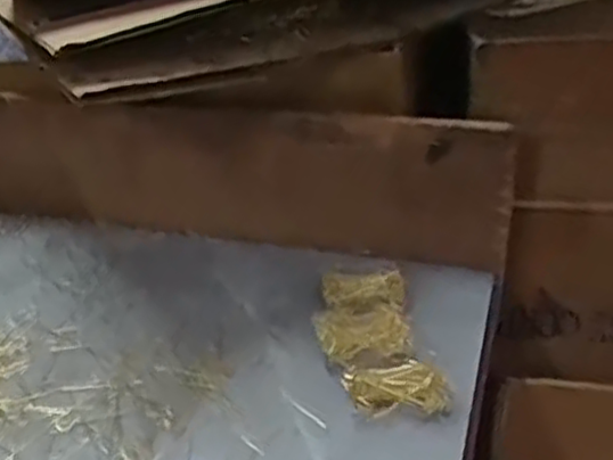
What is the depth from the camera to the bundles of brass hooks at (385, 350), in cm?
64.8
